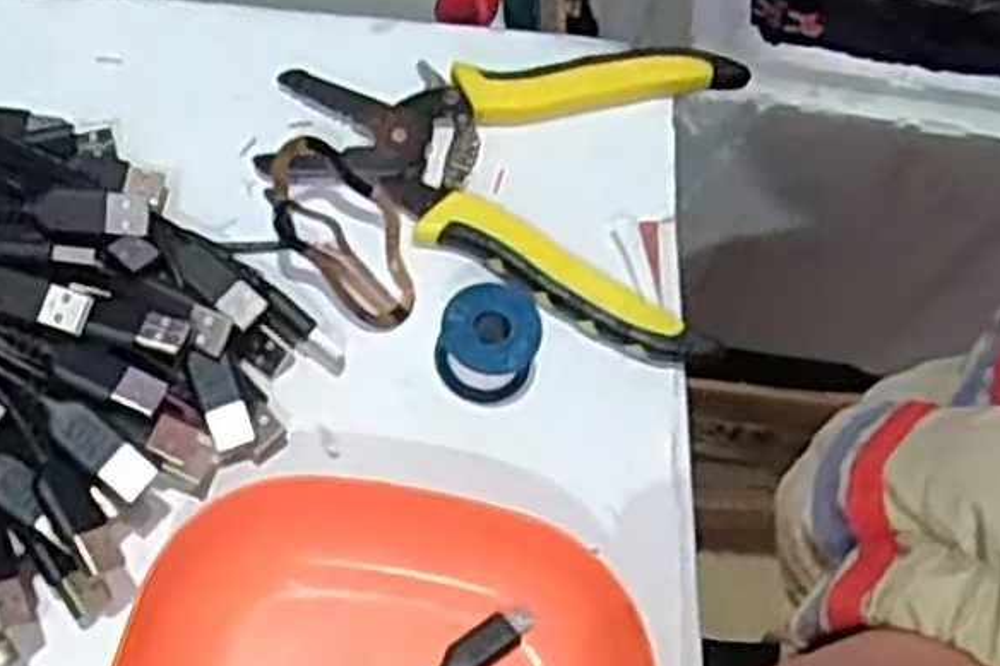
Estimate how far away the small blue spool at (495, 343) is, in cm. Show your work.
Endpoints: (489, 281), (488, 406)
Physical size ≈ 3.9 cm
Size in pixels = √((489 − 488)² + (406 − 281)²) = 125 px
Focal length ≈ 1260 px
Depth = focal length × physical size ÷ size in pixels = 1260 × 3.9 ÷ 125 = 39.3 cm
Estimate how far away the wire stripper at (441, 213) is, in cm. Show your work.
Endpoints: (280, 76), (708, 351)
Physical size ≈ 17.3 cm
Size in pixels = √((708 − 280)² + (351 − 76)²) = 509 px
Depth = focal length × physical size ÷ size in pixels = 1260 × 17.3 ÷ 509 = 42.8 cm
